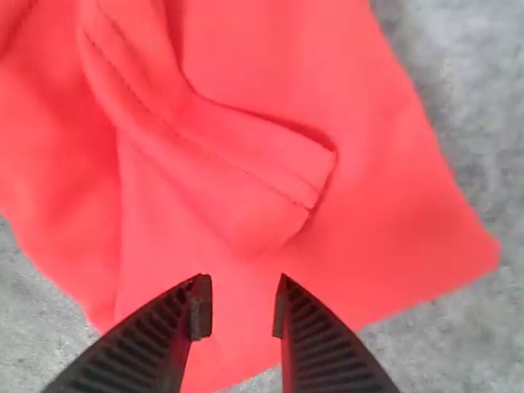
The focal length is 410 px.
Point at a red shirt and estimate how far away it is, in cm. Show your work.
Position in the image: (239, 174)
Edges: (17, 242), (388, 44)
Apparent size = √((388 - 17)² + (242 - 44)²) = 421 px
Real size ≈ 16.4 cm
Depth = focal length · real size / apparent size = 410 · 16.4 / 421 = 16.0 cm
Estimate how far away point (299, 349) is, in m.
0.098
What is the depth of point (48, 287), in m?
0.190
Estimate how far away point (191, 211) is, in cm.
16.8
